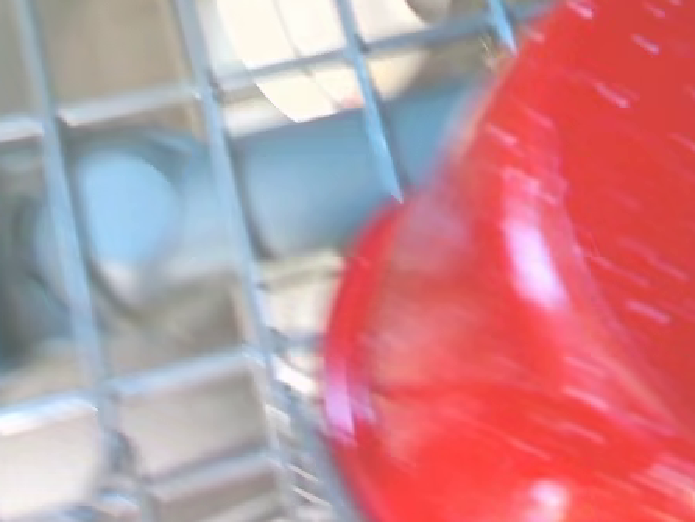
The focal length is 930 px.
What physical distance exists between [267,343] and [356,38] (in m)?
0.07

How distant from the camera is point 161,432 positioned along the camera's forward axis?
1.772ft

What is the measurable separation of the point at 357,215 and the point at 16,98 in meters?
0.34

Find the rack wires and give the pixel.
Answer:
(204, 184)

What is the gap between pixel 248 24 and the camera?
413mm

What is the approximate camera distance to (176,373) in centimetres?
17.5

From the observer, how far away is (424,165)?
7.65 inches

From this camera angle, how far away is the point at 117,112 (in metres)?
0.19

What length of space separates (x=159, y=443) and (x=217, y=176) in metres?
0.38

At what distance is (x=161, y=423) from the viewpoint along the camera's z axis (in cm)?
54.0

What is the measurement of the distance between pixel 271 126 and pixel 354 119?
0.02m

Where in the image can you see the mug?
(589, 312)

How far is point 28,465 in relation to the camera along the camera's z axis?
502 mm

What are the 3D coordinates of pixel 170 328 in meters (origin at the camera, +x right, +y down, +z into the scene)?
(-0.038, 0.014, 0.200)

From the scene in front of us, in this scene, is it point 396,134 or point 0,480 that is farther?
point 0,480

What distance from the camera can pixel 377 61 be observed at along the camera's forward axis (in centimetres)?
44.1

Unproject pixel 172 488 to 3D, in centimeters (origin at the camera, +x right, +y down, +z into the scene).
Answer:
(-3.8, 5.0, 20.5)

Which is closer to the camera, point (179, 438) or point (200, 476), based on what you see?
point (200, 476)
